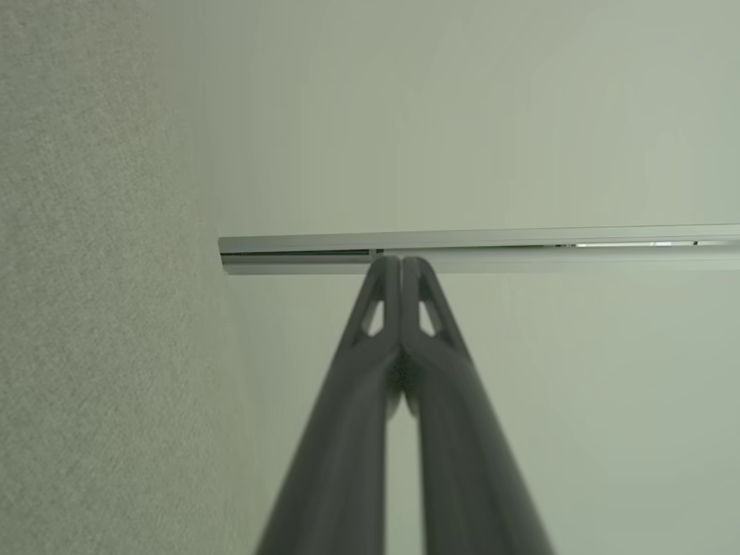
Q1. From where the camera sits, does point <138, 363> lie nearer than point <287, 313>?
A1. Yes.

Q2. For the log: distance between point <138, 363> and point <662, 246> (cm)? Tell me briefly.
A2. Straight-line distance, point <138, 363> to point <662, 246>: 73.1 centimetres.

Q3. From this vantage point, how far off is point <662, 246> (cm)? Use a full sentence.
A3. Judging by eye, point <662, 246> is 72.3 centimetres from the camera.

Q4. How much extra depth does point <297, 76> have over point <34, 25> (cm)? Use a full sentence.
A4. Measured from the camera, point <297, 76> sits behind point <34, 25> by 41.9 centimetres.

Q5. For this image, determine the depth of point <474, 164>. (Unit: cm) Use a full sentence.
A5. From where the picture was taken, point <474, 164> is about 67.9 centimetres away.

